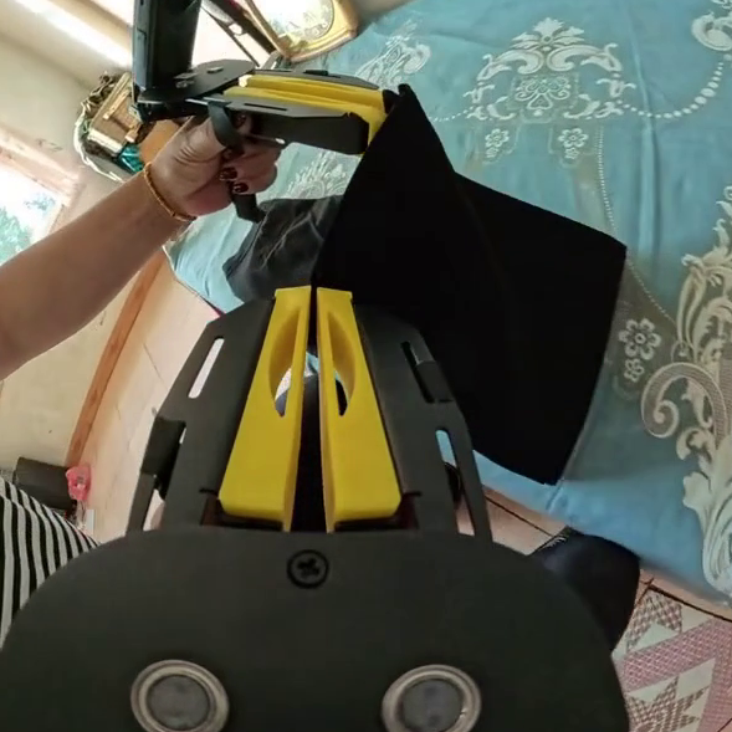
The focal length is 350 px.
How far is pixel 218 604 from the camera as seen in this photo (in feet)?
0.145

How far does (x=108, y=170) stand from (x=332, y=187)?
273.7 cm

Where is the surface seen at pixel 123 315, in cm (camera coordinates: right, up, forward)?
(-258.6, 46.3, 312.7)

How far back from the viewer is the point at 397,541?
56mm

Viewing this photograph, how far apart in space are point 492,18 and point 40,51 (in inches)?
150.74

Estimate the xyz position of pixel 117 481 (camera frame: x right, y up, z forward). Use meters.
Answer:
(-2.155, -1.145, 2.572)

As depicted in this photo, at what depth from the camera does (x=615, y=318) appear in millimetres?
357

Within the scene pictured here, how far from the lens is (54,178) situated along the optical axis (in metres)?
2.088

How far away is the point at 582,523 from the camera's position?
0.370 metres

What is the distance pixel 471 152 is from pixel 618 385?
45.6 centimetres

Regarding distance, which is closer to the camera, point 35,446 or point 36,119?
point 36,119

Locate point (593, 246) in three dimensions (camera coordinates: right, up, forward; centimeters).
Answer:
(29.1, 13.3, 37.5)

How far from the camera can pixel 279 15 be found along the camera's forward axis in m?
0.928

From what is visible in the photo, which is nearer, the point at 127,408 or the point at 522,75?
the point at 522,75

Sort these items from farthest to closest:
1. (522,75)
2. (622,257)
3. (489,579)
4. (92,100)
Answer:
(92,100) > (522,75) > (622,257) > (489,579)

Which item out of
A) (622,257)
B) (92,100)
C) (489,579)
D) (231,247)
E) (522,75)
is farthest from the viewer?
(92,100)

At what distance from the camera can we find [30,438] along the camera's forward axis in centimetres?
279.7

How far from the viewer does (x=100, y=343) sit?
3090mm

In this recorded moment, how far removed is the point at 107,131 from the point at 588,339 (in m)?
3.114

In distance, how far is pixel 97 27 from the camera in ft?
3.649

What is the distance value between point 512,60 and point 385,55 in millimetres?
465

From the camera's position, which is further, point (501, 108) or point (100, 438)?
point (100, 438)

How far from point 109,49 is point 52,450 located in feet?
13.952
